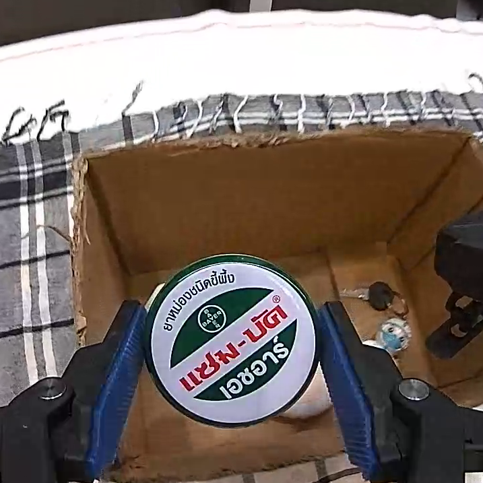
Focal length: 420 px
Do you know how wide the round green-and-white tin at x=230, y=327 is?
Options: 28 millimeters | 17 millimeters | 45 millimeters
45 millimeters
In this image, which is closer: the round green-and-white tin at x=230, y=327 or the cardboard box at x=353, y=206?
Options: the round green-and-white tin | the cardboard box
the round green-and-white tin
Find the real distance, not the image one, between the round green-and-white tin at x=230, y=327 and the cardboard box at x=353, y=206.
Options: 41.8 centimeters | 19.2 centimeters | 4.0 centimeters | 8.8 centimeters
19.2 centimeters
